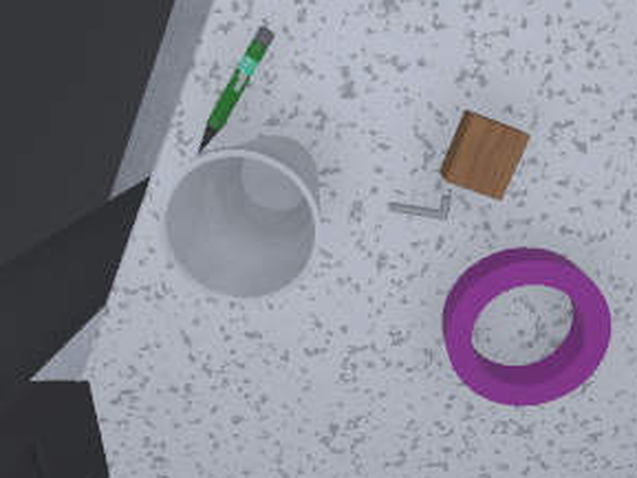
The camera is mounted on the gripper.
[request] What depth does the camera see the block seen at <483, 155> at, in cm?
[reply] 31.0 cm.
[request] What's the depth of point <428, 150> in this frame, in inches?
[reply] 13.3 in.
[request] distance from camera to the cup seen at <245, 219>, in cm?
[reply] 33.1 cm.
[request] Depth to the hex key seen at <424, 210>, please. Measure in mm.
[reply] 346 mm.
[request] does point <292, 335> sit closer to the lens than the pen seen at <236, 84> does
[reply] No.
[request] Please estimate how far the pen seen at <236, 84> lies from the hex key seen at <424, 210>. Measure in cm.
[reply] 14.0 cm.
